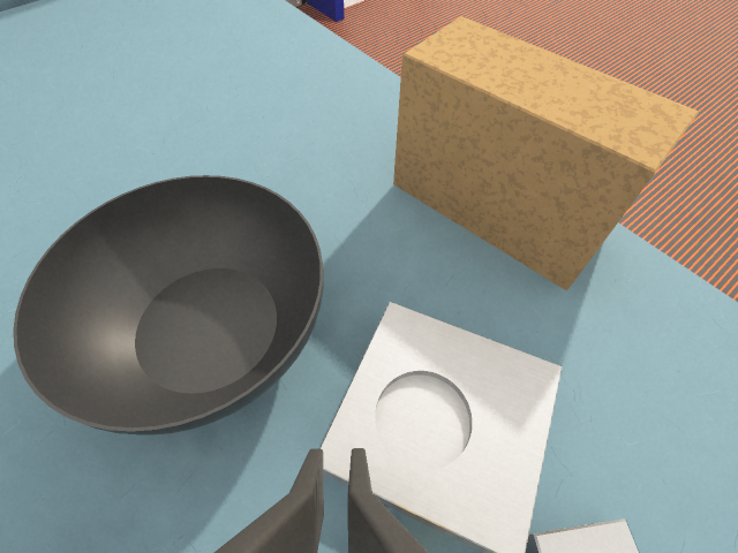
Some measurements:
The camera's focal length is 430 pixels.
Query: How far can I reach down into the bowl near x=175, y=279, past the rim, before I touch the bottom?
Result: 4.4cm
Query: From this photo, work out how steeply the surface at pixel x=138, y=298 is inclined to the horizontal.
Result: 39 deg
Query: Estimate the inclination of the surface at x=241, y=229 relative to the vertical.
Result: 38 deg
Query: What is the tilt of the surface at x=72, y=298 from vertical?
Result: 29 deg
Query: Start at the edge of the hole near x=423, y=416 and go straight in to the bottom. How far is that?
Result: 0.5cm
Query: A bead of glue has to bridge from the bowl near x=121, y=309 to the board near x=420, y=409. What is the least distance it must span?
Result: 2.6cm
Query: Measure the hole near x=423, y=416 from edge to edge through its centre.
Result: 4.1cm
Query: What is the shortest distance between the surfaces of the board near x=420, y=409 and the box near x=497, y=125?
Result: 5.4cm
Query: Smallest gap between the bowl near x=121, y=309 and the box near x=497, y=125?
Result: 8.0cm
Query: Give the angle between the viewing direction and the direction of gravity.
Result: 33 deg
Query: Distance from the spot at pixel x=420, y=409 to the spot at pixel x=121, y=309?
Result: 15.8cm
